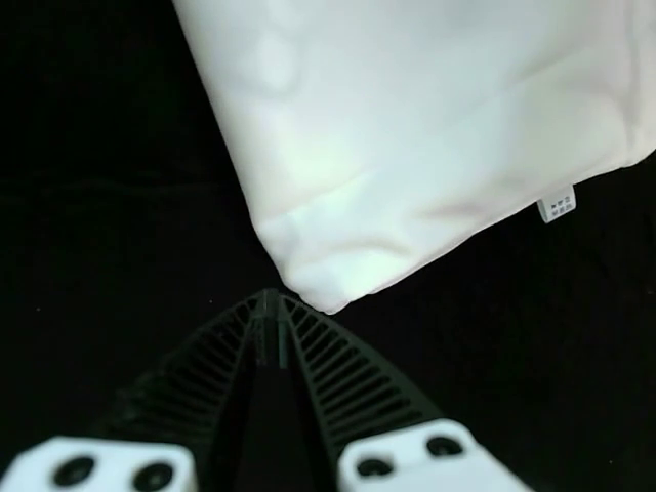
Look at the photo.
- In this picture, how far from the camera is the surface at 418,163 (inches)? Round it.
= 7
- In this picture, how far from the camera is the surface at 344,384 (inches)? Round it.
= 4
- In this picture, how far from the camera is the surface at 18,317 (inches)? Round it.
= 7
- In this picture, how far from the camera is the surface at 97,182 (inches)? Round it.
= 7
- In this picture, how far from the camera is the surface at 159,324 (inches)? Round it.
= 7
